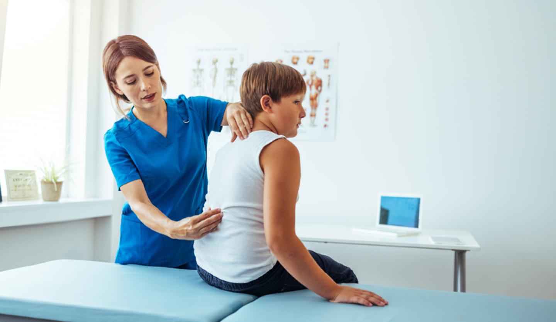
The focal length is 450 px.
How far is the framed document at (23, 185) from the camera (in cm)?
276.4
